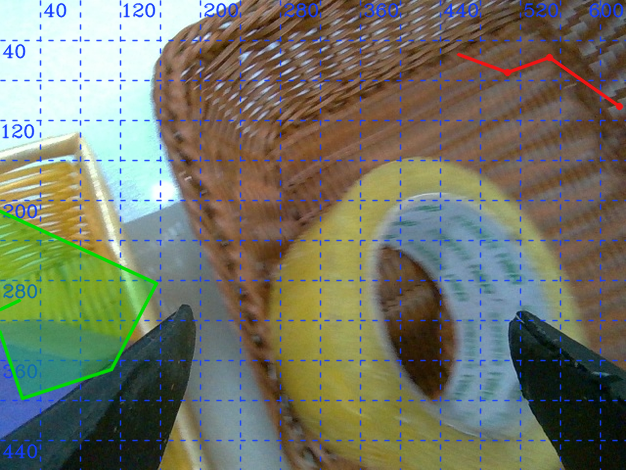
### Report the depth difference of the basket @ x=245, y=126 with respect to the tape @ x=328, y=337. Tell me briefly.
Looks like 90 millimeters.

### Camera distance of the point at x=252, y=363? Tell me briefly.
It's 149 millimeters away.

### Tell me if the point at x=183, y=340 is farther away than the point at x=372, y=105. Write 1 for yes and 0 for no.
0

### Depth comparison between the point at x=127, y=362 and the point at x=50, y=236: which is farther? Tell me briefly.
That would be the point at x=50, y=236.

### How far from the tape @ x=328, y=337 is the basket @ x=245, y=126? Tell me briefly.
That's roughly 136 millimeters.

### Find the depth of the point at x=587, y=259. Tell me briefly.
It's about 224 millimeters away.

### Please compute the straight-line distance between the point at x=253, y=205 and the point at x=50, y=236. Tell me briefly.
Roughly 113 millimeters.

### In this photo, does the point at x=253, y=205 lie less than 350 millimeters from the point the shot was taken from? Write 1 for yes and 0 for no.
1

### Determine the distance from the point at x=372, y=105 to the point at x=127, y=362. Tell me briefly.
Estimated: 214 millimeters.

